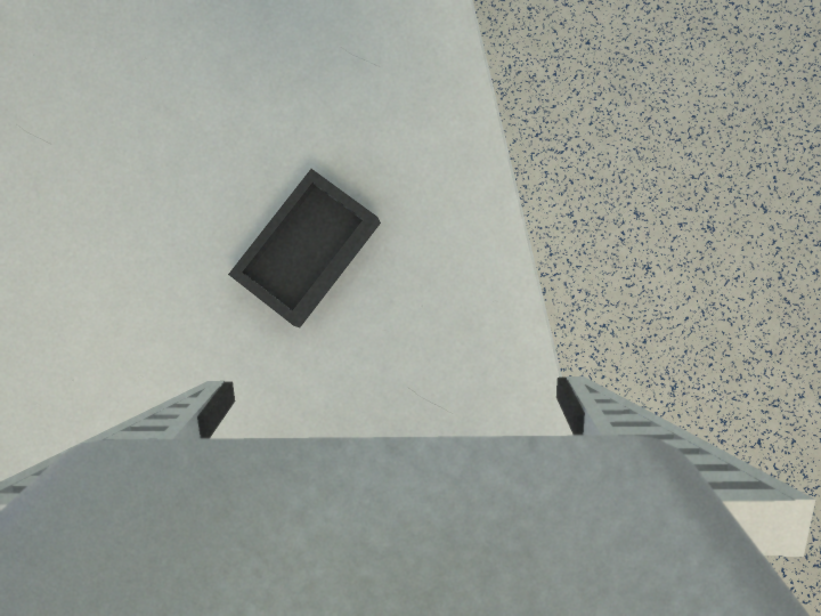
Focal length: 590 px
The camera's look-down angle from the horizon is 81 deg.
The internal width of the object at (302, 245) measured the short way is 0.041 m.
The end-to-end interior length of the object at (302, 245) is 0.072 m.
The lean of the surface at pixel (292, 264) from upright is 90 deg.
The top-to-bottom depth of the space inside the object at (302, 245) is 0.008 m.
